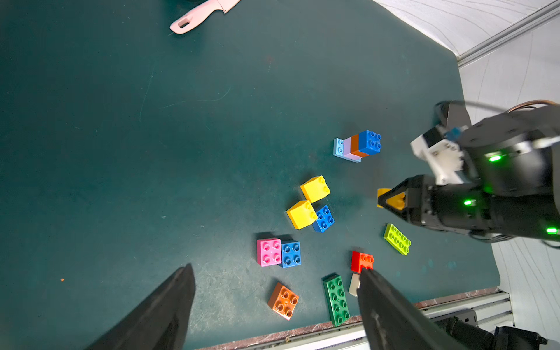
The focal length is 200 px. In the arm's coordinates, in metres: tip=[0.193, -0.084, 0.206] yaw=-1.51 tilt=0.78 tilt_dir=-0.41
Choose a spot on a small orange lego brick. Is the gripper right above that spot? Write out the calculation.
Small orange lego brick: at (283, 302)
Where the gripper would land: (219, 239)
Error right in the picture ~ 0.091 m
Error up in the picture ~ -0.083 m
Picture right, in the arm's axes = (cos(yaw), sin(yaw)) = (cos(-1.51), sin(-1.51)) = (0.061, -0.998)
Picture up, in the arm's axes = (-sin(yaw), cos(yaw)) = (0.998, 0.061)
Move = error right * picture right + error up * picture up = 0.091 * (0.061, -0.998) + (-0.083) * (0.998, 0.061) = (-0.077, -0.096) m
Target = tip + move = (0.193, -0.084) + (-0.077, -0.096) = (0.116, -0.180) m
Length of the move = sqrt((-0.077)**2 + (-0.096)**2) = 0.123 m
Lined up (within 0.02 m)? 0.123 >= 0.02, so no
